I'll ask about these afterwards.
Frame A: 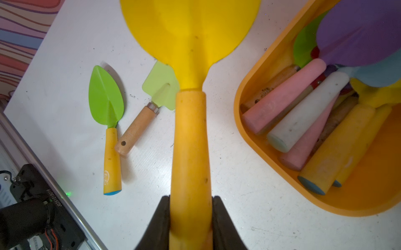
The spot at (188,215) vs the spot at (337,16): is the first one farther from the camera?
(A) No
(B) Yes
(A) No
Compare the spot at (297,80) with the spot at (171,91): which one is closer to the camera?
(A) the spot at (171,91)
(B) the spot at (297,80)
(B) the spot at (297,80)
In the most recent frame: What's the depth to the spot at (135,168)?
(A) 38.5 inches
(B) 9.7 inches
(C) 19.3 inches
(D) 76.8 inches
(B) 9.7 inches
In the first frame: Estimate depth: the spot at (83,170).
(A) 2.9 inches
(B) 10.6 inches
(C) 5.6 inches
(B) 10.6 inches
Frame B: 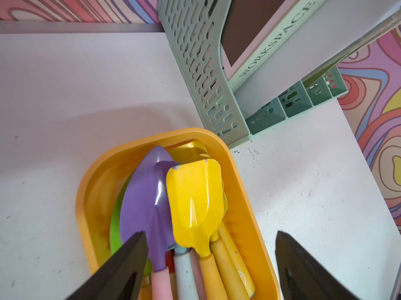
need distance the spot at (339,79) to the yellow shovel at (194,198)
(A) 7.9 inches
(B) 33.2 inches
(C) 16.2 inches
(C) 16.2 inches
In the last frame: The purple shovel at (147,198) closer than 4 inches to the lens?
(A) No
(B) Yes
(A) No
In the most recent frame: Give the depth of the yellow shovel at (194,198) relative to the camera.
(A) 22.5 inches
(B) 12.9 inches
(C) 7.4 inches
(C) 7.4 inches
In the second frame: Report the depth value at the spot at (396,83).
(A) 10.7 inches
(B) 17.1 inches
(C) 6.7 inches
(B) 17.1 inches
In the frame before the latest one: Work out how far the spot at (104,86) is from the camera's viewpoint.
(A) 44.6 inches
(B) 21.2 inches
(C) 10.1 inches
(C) 10.1 inches
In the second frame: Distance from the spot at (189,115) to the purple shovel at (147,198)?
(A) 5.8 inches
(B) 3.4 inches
(A) 5.8 inches
